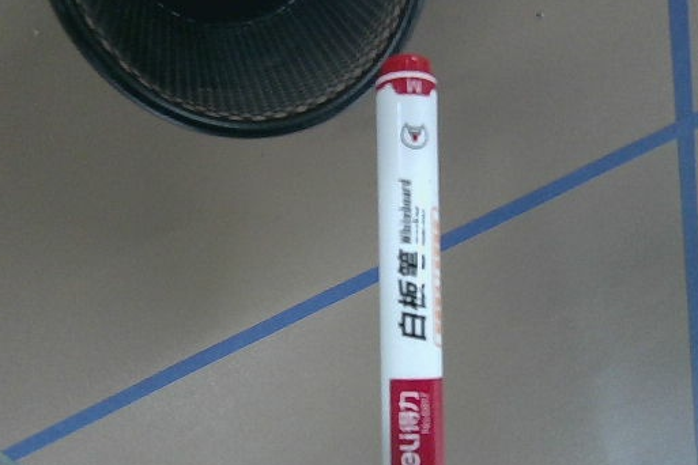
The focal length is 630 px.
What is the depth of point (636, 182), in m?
0.36
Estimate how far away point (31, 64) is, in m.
0.25
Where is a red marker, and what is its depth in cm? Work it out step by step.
Position in the image: (411, 302)
Endpoints: (382, 318), (442, 317)
Size in the image = √((442 - 382)² + (318 - 317)²) = 60 px
Real size ≈ 1.4 cm
Depth = focal length · real size / size in the image = 630 · 1.4 / 60 = 14.7 cm
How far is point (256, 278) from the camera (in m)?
0.33
